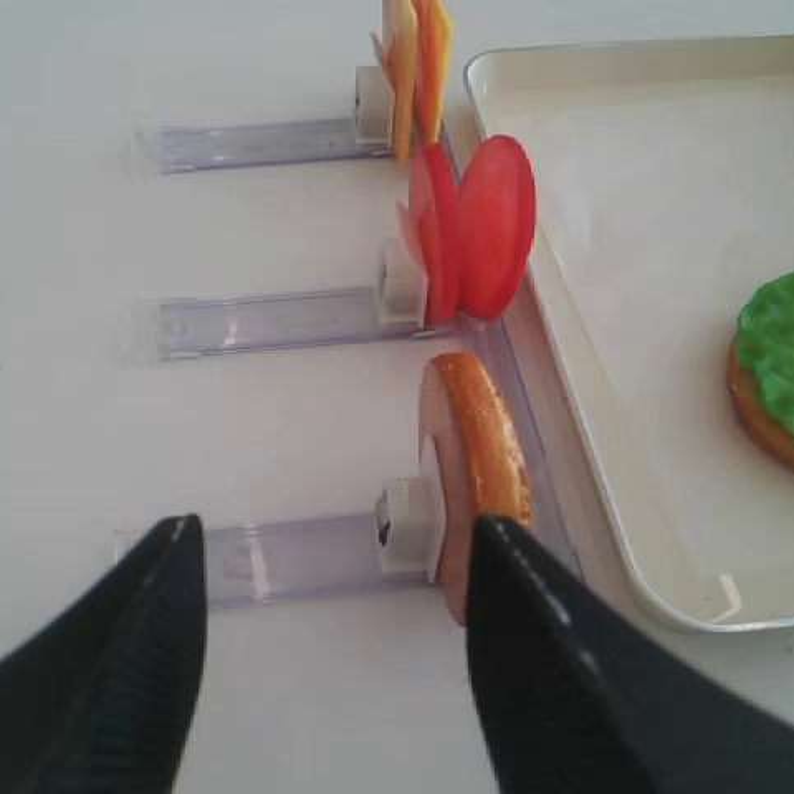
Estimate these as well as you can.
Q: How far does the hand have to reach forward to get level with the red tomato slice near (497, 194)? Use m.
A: Close to 0.255 meters.
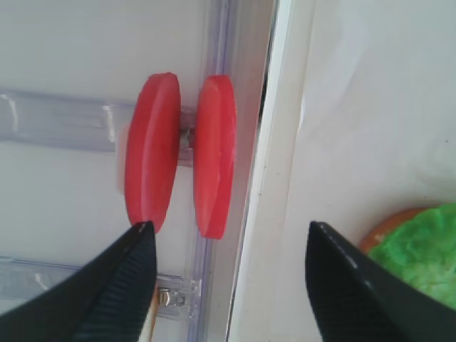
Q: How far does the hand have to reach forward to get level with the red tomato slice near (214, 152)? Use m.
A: Close to 0.030 meters.
